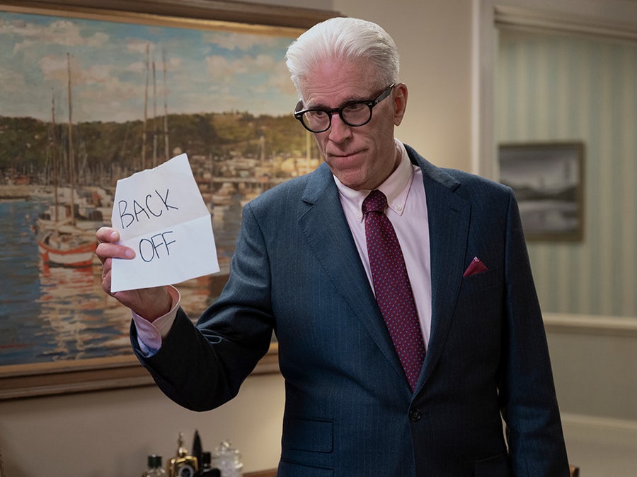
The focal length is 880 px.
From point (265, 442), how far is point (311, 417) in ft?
3.99

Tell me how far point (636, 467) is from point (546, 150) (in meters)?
2.25

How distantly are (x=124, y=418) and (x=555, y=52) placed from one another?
465 cm

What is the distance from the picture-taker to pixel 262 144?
279 cm

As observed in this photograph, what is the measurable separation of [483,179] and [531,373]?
410 mm

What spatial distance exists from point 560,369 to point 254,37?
4.18 meters

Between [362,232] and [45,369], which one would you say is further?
[45,369]

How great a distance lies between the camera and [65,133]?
243cm

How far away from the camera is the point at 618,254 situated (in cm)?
601

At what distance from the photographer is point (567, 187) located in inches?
245

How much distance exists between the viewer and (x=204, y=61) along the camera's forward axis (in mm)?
2665

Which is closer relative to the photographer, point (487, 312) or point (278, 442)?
point (487, 312)

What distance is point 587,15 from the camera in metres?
3.41

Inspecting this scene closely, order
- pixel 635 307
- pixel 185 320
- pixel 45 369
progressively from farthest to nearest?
1. pixel 635 307
2. pixel 45 369
3. pixel 185 320

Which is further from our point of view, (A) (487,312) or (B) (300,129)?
(B) (300,129)

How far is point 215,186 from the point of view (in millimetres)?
2707

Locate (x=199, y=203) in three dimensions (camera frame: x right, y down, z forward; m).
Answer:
(-0.19, -0.06, 1.40)

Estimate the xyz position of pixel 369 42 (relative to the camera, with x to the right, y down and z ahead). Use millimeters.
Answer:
(93, -353, 1591)

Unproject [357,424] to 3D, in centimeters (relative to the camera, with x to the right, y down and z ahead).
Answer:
(7, 34, 162)

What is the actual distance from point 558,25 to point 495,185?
1849 mm

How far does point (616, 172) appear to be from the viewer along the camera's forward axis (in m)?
6.03

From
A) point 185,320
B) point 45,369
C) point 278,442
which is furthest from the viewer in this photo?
point 278,442

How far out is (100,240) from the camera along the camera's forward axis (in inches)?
56.1
